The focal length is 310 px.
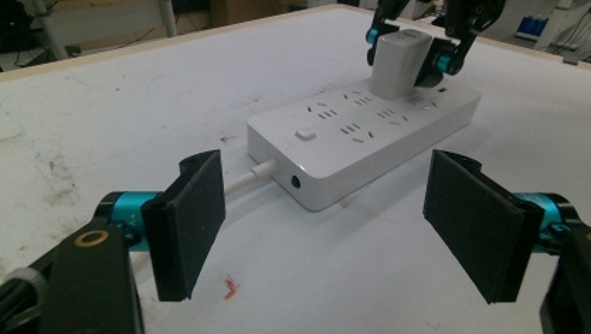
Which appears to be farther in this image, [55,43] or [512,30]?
[512,30]

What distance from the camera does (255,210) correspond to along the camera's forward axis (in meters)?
0.206

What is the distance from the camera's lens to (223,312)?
152mm

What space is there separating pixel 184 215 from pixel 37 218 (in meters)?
0.178

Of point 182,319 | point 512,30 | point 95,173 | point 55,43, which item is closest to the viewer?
point 182,319

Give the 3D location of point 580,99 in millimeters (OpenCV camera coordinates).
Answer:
(342, -81, 364)

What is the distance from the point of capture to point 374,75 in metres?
0.273

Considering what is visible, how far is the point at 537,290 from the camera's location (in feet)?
0.550

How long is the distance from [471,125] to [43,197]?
36.5 centimetres

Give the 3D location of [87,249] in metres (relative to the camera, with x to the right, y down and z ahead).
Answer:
(-0.042, 0.017, 0.062)

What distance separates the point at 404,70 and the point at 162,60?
305 millimetres

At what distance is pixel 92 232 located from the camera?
6.8 centimetres

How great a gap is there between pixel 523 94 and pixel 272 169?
1.131ft

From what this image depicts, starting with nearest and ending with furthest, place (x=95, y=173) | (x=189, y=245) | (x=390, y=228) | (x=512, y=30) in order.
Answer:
(x=189, y=245) < (x=390, y=228) < (x=95, y=173) < (x=512, y=30)

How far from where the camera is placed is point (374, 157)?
21.6 centimetres

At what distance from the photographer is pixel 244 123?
0.945ft

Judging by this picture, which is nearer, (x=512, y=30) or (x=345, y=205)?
(x=345, y=205)

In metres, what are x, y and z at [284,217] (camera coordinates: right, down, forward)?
(-0.007, 0.033, 0.202)

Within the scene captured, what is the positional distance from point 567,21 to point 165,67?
10.586 feet

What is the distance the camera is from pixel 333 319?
15.2 cm

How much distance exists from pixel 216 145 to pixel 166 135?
0.154 feet

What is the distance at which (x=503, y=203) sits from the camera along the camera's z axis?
72mm
